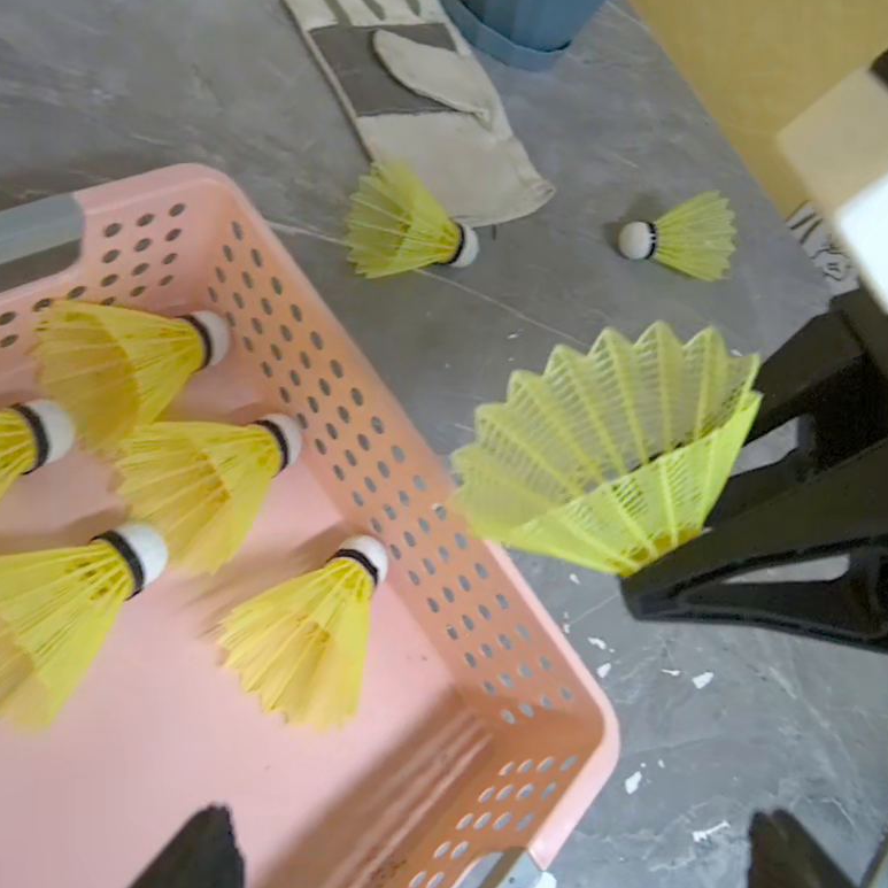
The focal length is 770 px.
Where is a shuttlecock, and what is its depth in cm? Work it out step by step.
Position in the image: (592, 464)
Endpoints: (552, 555), (652, 325)
Apparent size = √((652 - 552)² + (555 - 325)²) = 251 px
Actual size ≈ 5.8 cm
Distance from the camera = focal length × actual size / apparent size = 770 × 5.8 / 251 = 17.8 cm
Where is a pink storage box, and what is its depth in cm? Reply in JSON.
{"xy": [400, 824], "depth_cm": 33.7}
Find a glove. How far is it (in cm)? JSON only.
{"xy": [416, 91], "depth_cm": 54.6}
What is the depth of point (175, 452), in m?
0.326
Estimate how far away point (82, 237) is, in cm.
30.6
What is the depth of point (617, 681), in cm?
42.3
